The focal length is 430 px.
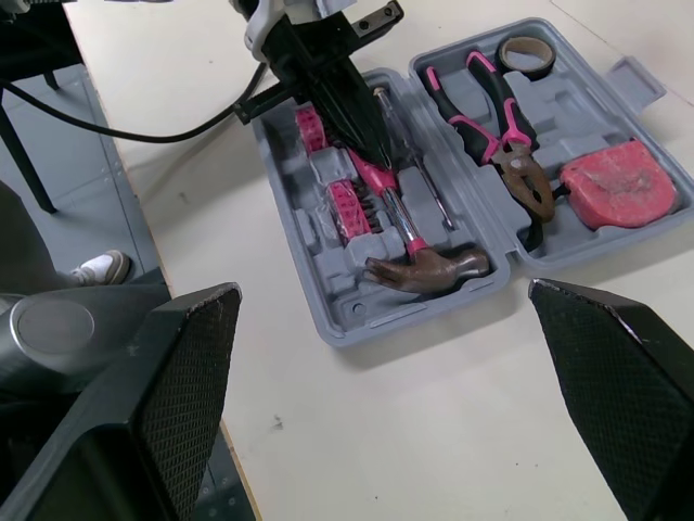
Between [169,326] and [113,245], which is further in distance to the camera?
[113,245]

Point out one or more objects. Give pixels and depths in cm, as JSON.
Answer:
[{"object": "hammer", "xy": [428, 269], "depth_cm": 25.6}, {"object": "pink bit holder", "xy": [345, 206], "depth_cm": 28.3}, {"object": "screwdriver", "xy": [434, 191], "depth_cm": 28.2}, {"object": "tape roll", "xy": [526, 49], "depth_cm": 33.3}]

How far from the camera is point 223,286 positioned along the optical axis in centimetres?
10.3

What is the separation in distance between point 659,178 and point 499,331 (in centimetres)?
13.8

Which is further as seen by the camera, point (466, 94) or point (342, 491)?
point (466, 94)

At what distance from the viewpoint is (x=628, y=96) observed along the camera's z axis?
0.29 metres

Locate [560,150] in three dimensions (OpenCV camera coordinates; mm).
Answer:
(144, -76, 284)

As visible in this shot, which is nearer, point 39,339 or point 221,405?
point 221,405

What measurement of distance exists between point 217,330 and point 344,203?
0.672 ft

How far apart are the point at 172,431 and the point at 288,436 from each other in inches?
7.71

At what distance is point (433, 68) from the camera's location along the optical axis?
33.0cm

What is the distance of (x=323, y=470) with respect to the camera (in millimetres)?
235

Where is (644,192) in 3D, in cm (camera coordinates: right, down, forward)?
(18.1, -4.2, 25.4)

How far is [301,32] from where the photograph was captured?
9.95 inches

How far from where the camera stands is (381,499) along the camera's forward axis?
0.739 ft

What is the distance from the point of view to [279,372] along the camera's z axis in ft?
0.85

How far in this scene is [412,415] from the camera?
24.0cm

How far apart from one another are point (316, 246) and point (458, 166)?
10.9 centimetres
